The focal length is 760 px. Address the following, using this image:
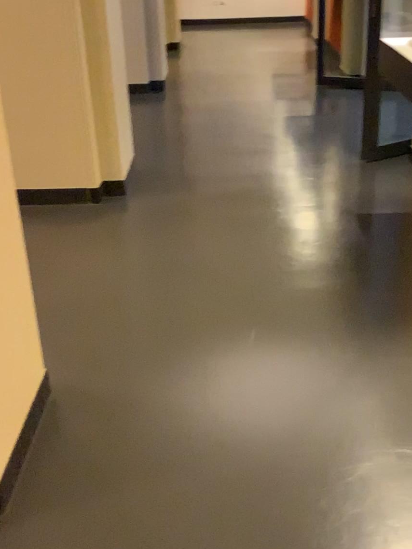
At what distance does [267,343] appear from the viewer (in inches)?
110

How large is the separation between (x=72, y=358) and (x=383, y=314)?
46.9 inches

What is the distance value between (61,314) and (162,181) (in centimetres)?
179

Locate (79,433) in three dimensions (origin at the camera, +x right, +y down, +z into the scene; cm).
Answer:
(-38, 49, 234)

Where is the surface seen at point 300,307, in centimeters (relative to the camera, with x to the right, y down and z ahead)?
(38, 13, 304)

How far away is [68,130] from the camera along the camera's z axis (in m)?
4.24

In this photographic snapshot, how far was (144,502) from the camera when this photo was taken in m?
2.04

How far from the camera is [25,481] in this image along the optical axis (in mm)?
2137

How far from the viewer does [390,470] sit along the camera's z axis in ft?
6.88

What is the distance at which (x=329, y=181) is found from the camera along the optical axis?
453cm

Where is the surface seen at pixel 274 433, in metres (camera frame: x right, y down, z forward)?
(0.21, 0.48, 2.29)

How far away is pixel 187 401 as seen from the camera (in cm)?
247

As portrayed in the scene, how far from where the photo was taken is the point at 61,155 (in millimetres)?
4294

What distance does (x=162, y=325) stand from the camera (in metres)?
2.96
